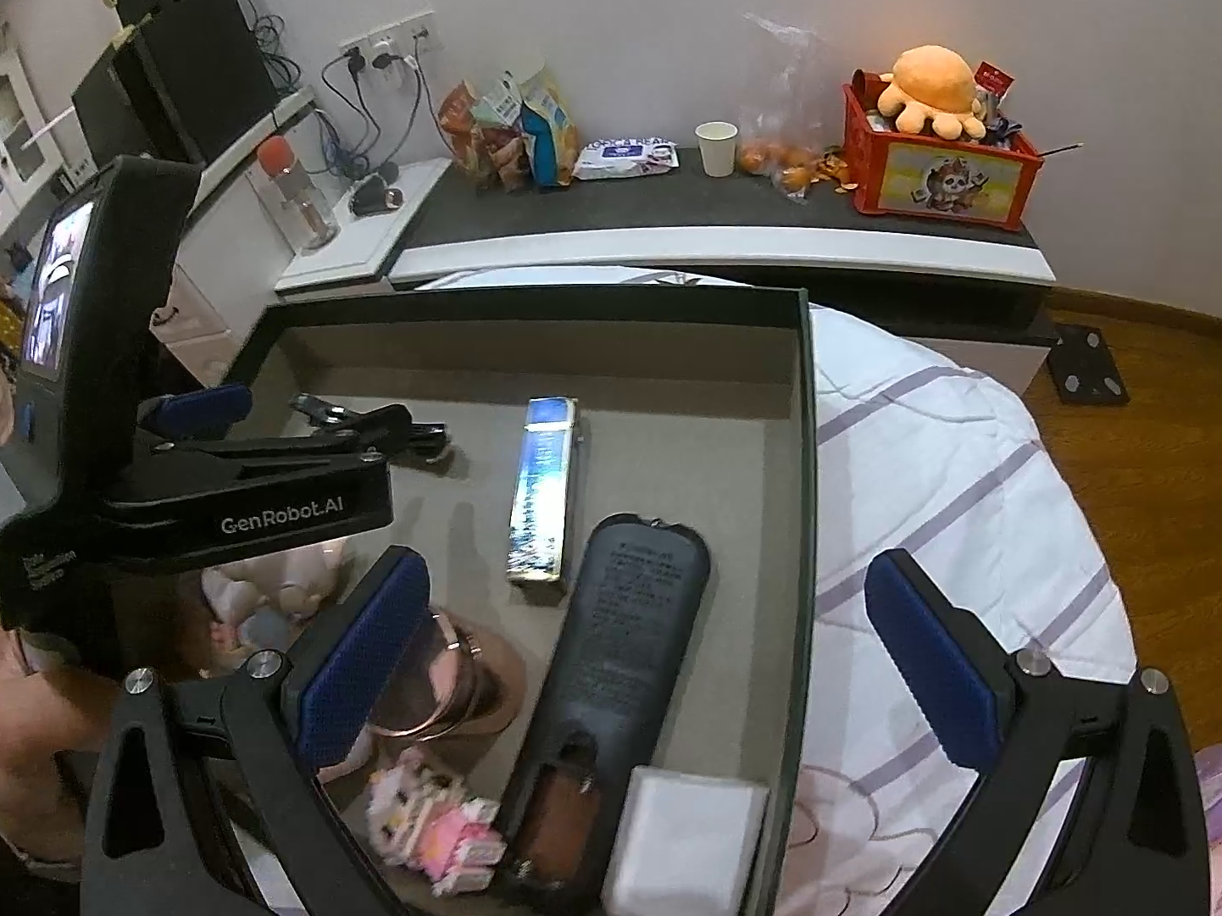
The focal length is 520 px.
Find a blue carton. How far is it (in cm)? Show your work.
Location: (541, 495)
Edge pixels: (514, 489), (571, 494)
Size in the image = sqrt((571 - 514)**2 + (494 - 489)**2) = 57 px
Real size ~ 2.1 cm
Depth = focal length * real size / size in the image = 520 * 2.1 / 57 = 19.2 cm
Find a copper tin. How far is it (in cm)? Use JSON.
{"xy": [438, 690], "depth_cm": 11.3}
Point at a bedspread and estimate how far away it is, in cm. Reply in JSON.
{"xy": [951, 486], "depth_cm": 17.6}
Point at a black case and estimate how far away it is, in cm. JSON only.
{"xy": [624, 664], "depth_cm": 14.7}
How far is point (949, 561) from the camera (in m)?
0.160
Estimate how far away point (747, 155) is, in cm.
81.3
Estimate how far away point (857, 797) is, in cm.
12.1
